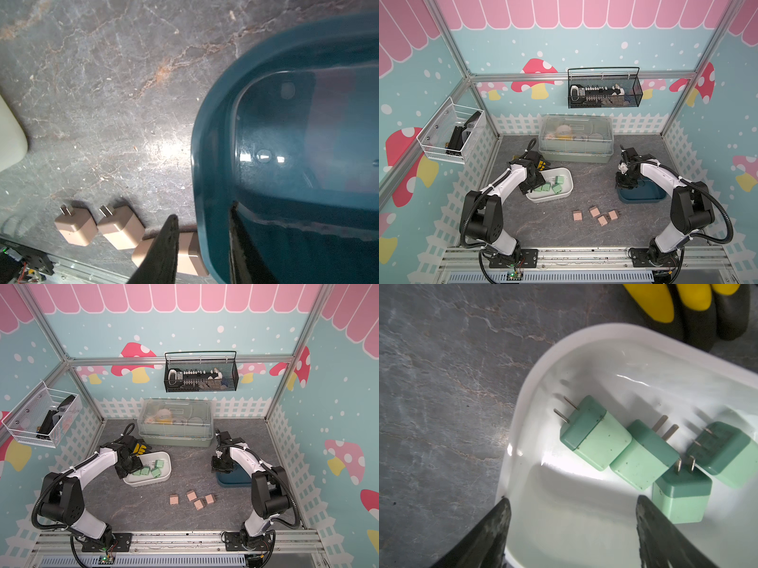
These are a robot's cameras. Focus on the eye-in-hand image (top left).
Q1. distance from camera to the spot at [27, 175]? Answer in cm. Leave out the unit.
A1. 26.8

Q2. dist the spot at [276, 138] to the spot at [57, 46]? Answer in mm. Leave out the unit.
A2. 215

